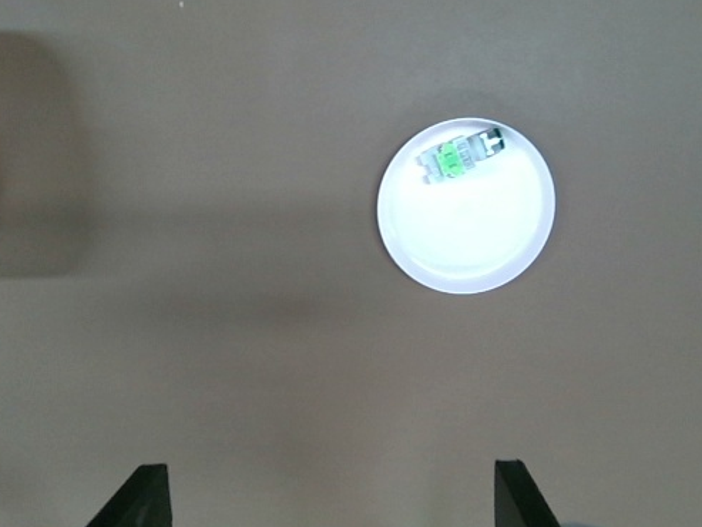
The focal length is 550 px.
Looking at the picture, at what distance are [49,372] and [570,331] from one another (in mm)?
606

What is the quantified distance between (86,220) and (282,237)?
0.21m

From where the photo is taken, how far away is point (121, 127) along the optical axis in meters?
0.58

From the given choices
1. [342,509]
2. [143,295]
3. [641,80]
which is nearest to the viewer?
[641,80]

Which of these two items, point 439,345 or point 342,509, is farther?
point 342,509

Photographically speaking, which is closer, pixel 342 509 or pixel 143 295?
pixel 143 295

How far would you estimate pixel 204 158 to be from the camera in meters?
0.59

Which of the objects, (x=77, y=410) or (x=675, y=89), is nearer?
(x=675, y=89)

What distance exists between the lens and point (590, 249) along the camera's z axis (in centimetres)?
58.9

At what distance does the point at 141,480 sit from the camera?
13.8 cm

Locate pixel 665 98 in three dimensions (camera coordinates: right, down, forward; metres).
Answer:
(0.321, -0.168, 0.550)

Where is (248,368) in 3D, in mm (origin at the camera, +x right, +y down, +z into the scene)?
(-118, 121, 640)

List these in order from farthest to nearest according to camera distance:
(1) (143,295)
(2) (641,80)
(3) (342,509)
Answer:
(3) (342,509) → (1) (143,295) → (2) (641,80)

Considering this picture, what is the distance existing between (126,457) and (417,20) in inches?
23.69

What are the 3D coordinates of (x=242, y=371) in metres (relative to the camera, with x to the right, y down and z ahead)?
(-0.125, 0.125, 0.641)

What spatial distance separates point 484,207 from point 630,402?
29.2 cm

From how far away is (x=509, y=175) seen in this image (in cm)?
57.3

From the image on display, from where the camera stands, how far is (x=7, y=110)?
1.916ft

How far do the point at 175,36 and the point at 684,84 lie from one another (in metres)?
0.52

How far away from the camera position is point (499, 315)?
61.2 centimetres

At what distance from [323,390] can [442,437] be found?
0.15 meters

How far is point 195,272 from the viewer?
0.62 metres

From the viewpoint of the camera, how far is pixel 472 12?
541mm
